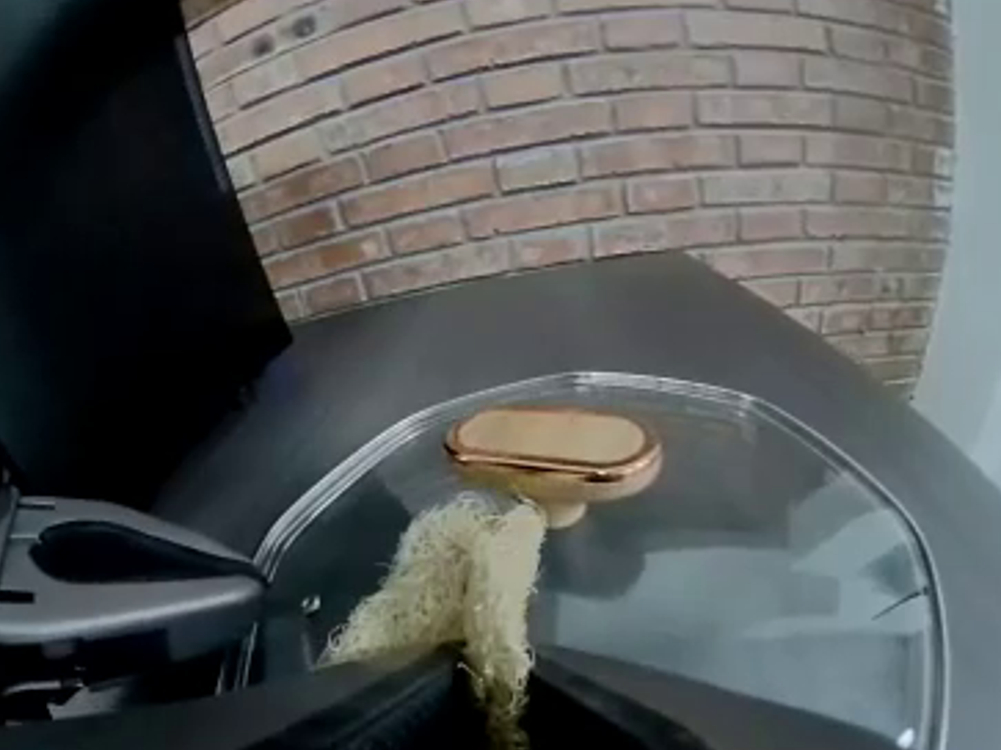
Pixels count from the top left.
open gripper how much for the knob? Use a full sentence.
The physical width of the knob comes out to 0.044m.
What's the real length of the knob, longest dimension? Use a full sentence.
Measured end to end, the knob is approximately 0.066m.
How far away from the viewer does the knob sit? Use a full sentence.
The estimated depth of the knob from the camera is 0.130m.
